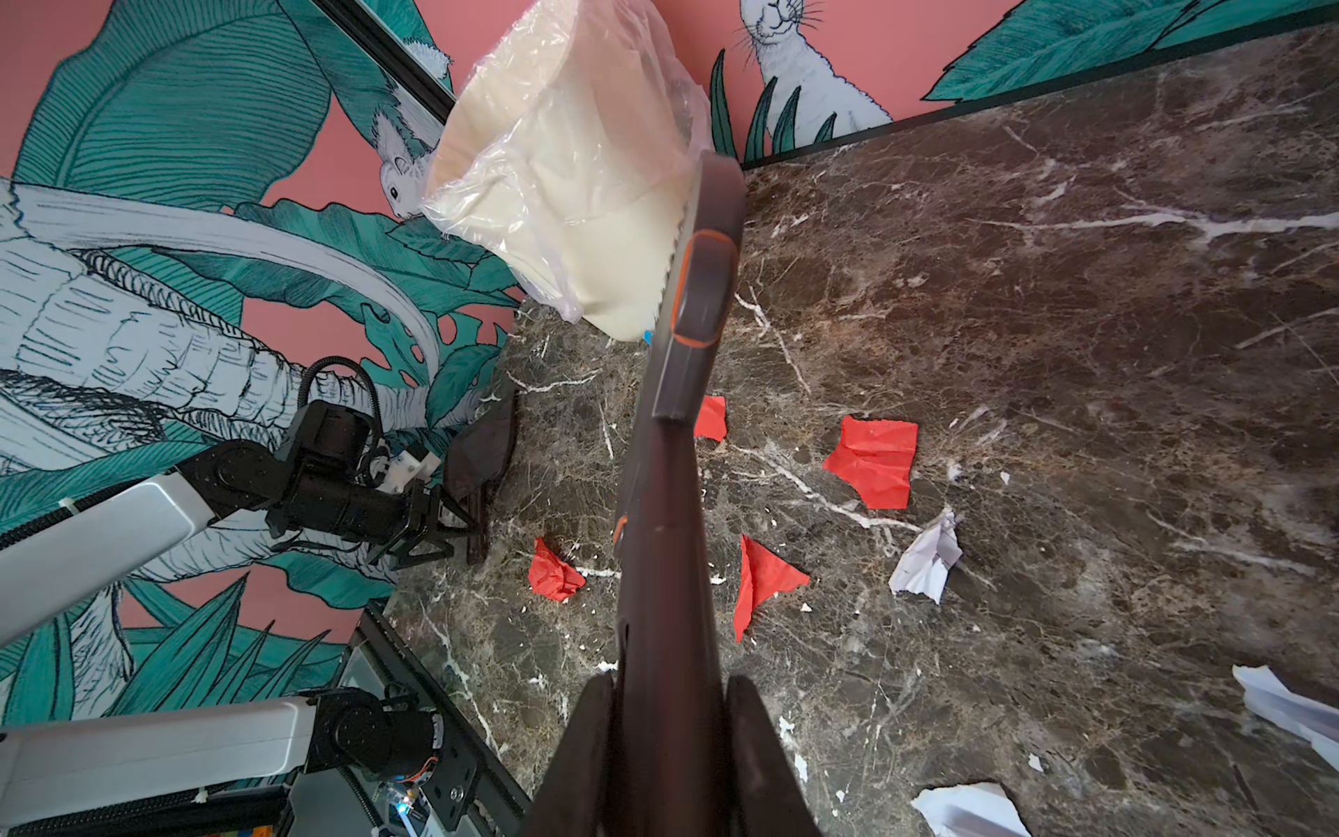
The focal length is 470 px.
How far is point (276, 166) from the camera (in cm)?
62.6
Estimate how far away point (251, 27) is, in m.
0.593
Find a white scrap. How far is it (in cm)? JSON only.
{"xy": [964, 809], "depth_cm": 27.1}
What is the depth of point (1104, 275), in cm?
32.8
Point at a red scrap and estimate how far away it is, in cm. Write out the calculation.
Pixel: (872, 457)
Edge pixels: (863, 502), (875, 420)
Apparent size = sqrt((875 - 863)^2 + (502 - 420)^2) = 83 px
Physical size ≈ 6.3 cm
Depth = focal length * physical size / apparent size = 470 * 6.3 / 83 = 35.7 cm
